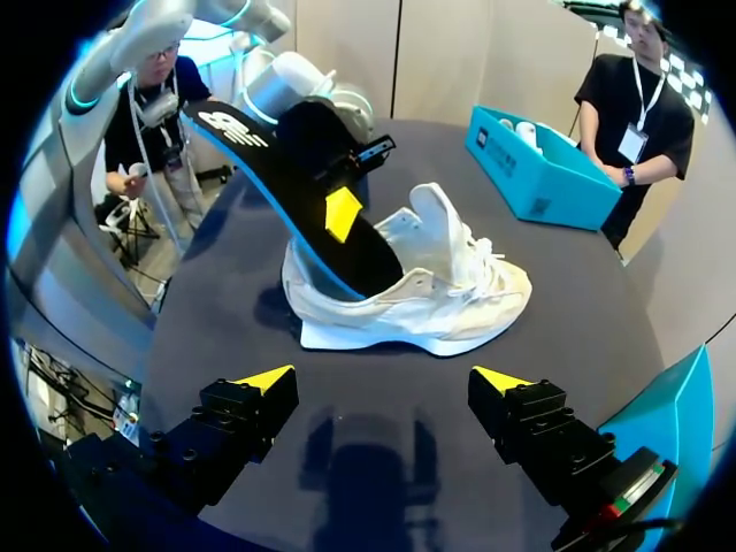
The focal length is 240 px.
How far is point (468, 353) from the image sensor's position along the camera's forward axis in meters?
0.264

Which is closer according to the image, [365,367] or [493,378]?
[493,378]

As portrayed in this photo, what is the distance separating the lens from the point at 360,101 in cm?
28.2

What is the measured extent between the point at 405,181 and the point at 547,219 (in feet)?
1.040

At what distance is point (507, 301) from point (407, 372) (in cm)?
13.4

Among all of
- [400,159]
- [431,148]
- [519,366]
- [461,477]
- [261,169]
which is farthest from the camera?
[431,148]

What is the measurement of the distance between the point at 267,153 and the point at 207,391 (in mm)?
155

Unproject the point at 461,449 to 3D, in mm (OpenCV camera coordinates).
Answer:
(81, 173, 200)

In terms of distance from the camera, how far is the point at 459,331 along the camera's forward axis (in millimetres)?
237

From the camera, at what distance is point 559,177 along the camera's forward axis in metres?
0.332

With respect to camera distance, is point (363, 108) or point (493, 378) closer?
point (493, 378)

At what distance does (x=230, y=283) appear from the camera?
11.89 inches

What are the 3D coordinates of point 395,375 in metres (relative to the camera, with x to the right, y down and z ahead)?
(0.012, 0.099, 0.247)

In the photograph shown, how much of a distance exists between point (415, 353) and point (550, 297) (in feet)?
0.787

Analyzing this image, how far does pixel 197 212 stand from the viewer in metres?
1.025

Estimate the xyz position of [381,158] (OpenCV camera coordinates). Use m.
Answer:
(-0.003, -0.127, 0.224)

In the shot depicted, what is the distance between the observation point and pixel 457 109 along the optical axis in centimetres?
134.7

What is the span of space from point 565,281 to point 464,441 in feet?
1.044

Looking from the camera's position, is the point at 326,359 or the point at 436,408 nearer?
the point at 436,408

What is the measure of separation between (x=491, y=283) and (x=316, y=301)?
0.553 feet

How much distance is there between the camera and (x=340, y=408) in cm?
22.2

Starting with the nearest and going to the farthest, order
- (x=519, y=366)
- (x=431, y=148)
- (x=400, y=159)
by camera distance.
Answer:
(x=519, y=366) → (x=400, y=159) → (x=431, y=148)

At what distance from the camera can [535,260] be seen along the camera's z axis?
361 mm
